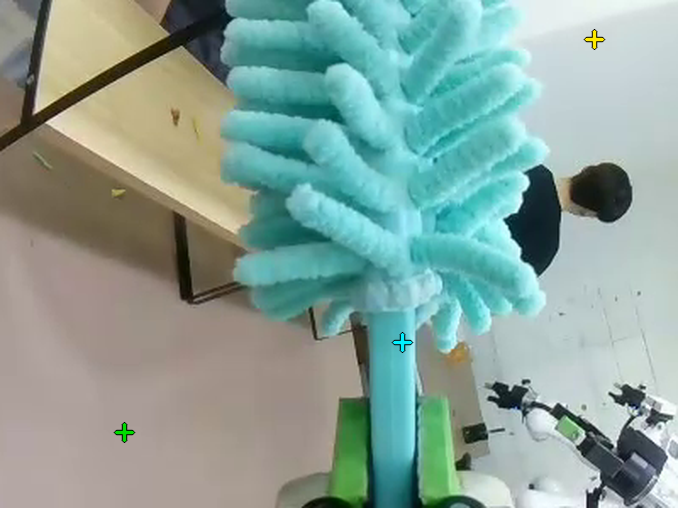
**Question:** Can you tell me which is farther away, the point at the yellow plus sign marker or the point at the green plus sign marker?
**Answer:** The point at the yellow plus sign marker.

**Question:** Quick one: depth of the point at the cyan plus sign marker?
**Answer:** 12.9cm.

